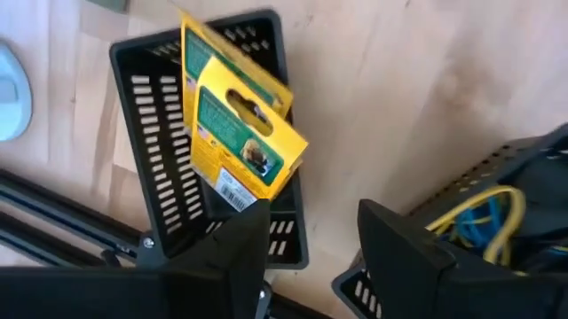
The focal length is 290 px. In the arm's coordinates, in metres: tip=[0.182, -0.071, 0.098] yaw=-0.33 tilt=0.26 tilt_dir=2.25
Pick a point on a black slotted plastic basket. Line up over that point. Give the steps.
Black slotted plastic basket: at (190, 211)
Where the gripper would land: (333, 157)
Error right in the image ≈ -0.113 m
Error up in the image ≈ -0.045 m
Image right, in the arm's axes = (cos(yaw), sin(yaw)) = (cos(-0.33), sin(-0.33)) = (0.946, -0.324)
Image up, in the arm's axes = (-sin(yaw), cos(yaw)) = (0.324, 0.946)
Move = error right * image right + error up * image up = -0.113 * (0.946, -0.324) + (-0.045) * (0.324, 0.946) = (-0.121, -0.006) m
Goal = tip + move = (0.182, -0.071) + (-0.121, -0.006) = (0.061, -0.077) m
Distance to move = sqrt((-0.121)^2 + (-0.006)^2) = 0.121 m
Already lined up (within 0.02 m)? 0.121 >= 0.02, so no
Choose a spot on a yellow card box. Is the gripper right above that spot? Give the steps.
Yellow card box: at (249, 146)
Where the gripper would land: (333, 157)
Error right in the image ≈ -0.043 m
Error up in the image ≈ 0.017 m
Image right, in the arm's axes = (cos(yaw), sin(yaw)) = (cos(-0.33), sin(-0.33)) = (0.946, -0.324)
Image up, in the arm's axes = (-sin(yaw), cos(yaw)) = (0.324, 0.946)
Move = error right * image right + error up * image up = -0.043 * (0.946, -0.324) + 0.017 * (0.324, 0.946) = (-0.035, 0.030) m
Goal = tip + move = (0.182, -0.071) + (-0.035, 0.030) = (0.147, -0.041) m
Distance to move = sqrt((-0.035)^2 + 0.030^2) = 0.046 m
Lined up (within 0.02 m)? 0.046 >= 0.02, so no
